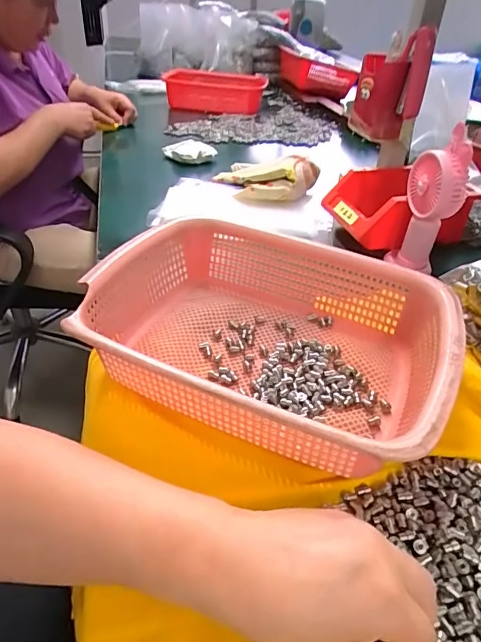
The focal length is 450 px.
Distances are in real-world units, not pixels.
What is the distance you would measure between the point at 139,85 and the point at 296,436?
1531mm

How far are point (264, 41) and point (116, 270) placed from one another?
146.1 centimetres

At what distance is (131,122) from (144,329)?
840 mm

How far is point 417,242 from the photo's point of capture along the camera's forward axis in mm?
564

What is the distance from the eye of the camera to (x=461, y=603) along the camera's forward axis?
26.5 cm

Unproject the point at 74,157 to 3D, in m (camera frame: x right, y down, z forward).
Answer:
(-0.379, -0.373, 1.023)

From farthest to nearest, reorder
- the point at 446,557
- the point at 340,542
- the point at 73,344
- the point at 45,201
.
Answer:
the point at 73,344
the point at 45,201
the point at 446,557
the point at 340,542

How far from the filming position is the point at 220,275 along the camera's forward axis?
0.50 meters

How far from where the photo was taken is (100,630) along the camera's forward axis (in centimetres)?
24.8

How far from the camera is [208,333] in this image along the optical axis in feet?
1.45

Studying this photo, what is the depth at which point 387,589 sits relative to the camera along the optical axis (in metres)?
0.20

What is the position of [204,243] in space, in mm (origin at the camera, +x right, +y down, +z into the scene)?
(-41, -87, 503)

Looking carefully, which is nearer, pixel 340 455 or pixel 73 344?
pixel 340 455

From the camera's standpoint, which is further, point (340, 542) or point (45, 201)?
point (45, 201)

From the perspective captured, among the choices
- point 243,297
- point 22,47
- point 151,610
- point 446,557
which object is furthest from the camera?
point 22,47

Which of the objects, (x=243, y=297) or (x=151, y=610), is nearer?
(x=151, y=610)

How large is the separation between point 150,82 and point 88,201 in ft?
1.87

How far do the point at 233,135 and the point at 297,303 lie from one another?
0.72 metres

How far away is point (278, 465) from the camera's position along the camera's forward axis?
0.33 m

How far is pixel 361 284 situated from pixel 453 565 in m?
0.25

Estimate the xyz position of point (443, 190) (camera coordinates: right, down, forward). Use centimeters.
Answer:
(22.4, -14.3, 49.4)

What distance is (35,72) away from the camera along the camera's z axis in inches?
37.04

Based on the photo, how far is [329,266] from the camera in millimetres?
444
